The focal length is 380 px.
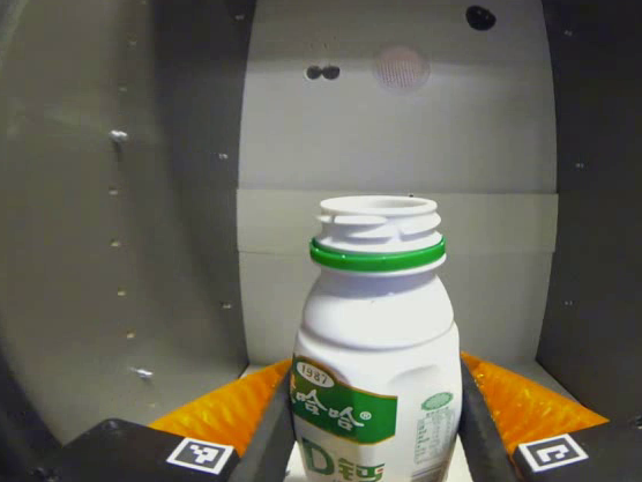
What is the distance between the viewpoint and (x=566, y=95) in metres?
0.291

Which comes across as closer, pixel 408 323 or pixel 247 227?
pixel 408 323

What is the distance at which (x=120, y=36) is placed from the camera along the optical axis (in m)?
0.157

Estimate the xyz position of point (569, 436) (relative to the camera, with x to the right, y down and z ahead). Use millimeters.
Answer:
(61, 63, 68)

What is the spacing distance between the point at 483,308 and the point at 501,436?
304 mm

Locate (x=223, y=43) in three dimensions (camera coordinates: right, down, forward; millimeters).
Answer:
(-101, -206, 296)

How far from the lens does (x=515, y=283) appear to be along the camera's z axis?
0.351 m

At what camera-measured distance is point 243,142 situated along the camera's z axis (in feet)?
1.249

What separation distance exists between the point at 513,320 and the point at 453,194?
177mm

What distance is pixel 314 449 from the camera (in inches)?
4.45

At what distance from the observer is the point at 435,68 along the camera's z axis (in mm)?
339

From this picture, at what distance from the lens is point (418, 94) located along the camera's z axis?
1.138 ft

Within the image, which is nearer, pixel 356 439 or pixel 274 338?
pixel 356 439

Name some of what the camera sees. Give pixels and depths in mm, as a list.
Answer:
- bottle (377,366): 91 mm

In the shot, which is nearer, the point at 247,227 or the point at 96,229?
the point at 96,229

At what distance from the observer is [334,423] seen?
9.9cm

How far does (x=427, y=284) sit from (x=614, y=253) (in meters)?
0.249

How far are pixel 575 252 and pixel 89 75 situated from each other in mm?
415
